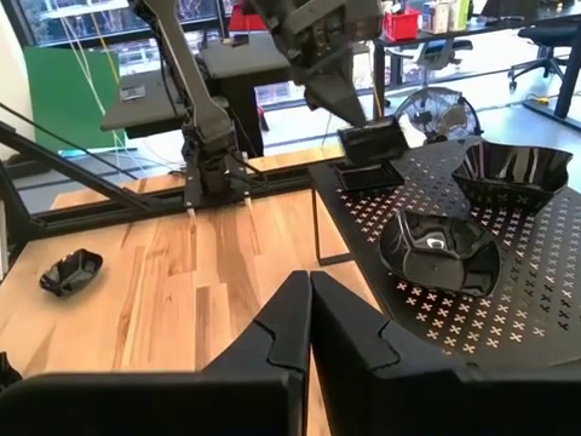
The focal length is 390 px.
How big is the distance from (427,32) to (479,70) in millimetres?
1790

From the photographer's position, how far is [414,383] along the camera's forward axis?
1.74 inches

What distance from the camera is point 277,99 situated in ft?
11.575

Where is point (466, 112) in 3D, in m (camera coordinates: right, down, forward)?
(0.952, -0.574, 2.157)

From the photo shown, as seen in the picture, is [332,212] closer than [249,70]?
Yes

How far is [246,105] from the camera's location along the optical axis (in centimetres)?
112.7

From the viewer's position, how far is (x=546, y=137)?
2734 millimetres

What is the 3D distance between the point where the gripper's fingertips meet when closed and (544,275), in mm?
262

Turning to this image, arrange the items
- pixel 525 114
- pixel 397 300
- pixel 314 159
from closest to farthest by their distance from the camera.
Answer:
pixel 397 300 → pixel 314 159 → pixel 525 114

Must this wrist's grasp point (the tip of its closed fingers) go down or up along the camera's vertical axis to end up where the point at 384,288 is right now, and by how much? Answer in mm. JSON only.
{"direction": "down", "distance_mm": 35}

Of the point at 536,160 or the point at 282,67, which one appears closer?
the point at 536,160

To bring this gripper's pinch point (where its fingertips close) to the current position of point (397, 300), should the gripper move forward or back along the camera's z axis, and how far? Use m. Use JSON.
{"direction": "forward", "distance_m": 0.181}

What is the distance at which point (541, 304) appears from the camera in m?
0.274

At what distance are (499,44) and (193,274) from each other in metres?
4.071

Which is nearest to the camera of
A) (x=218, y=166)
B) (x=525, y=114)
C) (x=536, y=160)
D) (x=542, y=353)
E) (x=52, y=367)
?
(x=542, y=353)

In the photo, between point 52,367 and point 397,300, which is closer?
point 397,300

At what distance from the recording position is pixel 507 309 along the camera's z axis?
0.900 ft

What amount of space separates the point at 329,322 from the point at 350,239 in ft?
0.930

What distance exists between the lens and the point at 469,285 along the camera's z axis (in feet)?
0.924

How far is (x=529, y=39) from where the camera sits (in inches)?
135.66

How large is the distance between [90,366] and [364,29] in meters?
0.481

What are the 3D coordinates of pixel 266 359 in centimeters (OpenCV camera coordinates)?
(-0.4, 2.2, 6.0)

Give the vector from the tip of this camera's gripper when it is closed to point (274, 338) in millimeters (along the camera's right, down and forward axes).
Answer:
(-9, 2, -43)

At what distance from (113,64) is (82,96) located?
369 mm

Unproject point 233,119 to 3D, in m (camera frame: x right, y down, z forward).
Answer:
(-0.169, -0.287, 1.140)

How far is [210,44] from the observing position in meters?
1.452

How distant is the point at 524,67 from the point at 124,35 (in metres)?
3.474
